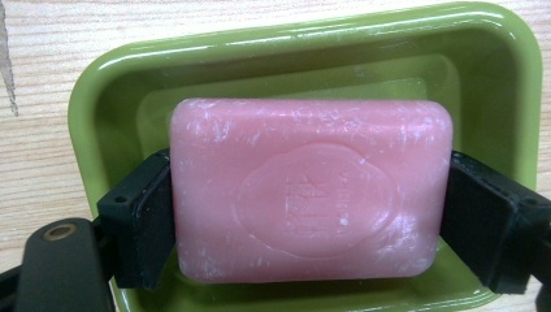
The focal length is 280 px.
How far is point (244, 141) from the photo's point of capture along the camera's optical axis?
0.215ft

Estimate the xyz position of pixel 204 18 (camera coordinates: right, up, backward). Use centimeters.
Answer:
(-2.6, 5.0, -10.3)

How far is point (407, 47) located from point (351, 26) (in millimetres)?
27

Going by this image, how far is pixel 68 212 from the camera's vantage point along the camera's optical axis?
116mm

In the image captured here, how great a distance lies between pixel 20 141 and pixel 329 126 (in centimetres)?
12.1

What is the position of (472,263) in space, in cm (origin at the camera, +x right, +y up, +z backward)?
(5.0, -2.7, -7.1)

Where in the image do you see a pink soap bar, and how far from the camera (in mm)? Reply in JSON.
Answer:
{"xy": [309, 198], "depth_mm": 70}

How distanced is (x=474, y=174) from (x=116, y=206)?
85 millimetres

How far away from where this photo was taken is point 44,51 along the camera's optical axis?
0.342 feet

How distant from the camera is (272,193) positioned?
69mm

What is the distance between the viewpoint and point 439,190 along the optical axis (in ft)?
0.238

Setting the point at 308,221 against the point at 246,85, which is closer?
the point at 308,221

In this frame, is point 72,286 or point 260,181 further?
point 260,181

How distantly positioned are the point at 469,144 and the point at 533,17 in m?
0.059

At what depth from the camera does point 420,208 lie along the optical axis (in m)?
0.073

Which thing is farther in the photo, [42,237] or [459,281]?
[459,281]

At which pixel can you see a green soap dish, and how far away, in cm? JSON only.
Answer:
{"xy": [98, 91], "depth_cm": 7.4}

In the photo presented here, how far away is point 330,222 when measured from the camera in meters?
0.071

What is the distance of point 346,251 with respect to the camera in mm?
73
